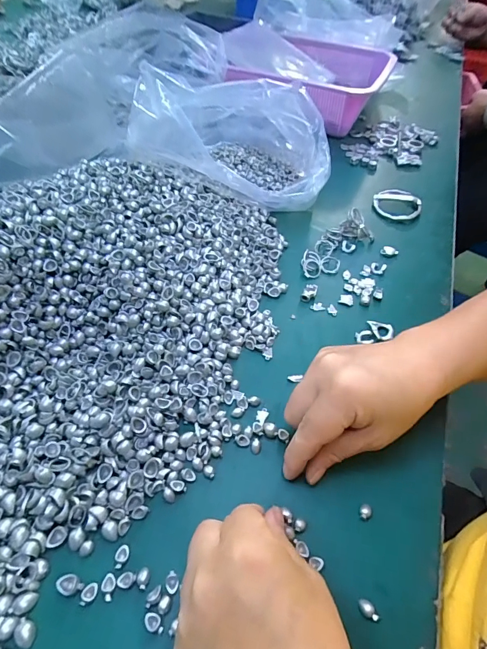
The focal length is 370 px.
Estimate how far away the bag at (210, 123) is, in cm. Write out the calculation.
Endpoints: (129, 117), (330, 157)
Actual size ~ 25.2 cm
Size in pixels = sqrt((330 - 129)**2 + (157 - 117)**2) = 205 px
Distance from the camera = focal length * actual size / size in pixels = 370 * 25.2 / 205 = 45.5 cm
